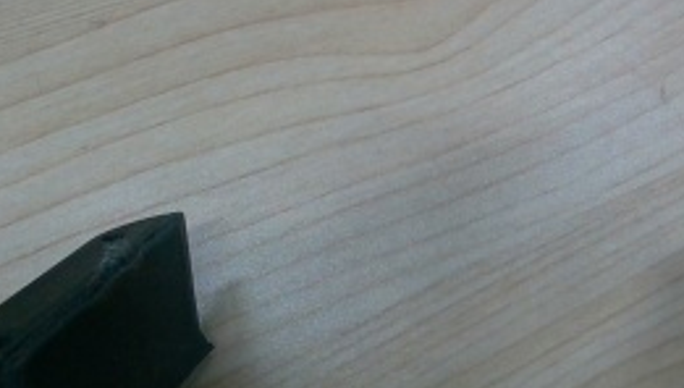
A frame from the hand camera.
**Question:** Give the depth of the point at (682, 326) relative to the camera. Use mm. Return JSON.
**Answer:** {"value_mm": 90}

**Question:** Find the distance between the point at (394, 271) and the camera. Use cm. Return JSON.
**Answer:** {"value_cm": 10.1}

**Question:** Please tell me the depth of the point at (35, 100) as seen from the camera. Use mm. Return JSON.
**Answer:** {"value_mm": 127}

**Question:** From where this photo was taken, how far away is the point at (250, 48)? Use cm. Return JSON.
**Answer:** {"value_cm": 12.8}

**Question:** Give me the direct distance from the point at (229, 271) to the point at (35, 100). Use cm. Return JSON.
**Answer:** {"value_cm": 5.9}

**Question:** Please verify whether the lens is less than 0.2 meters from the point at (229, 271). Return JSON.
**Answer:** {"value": true}

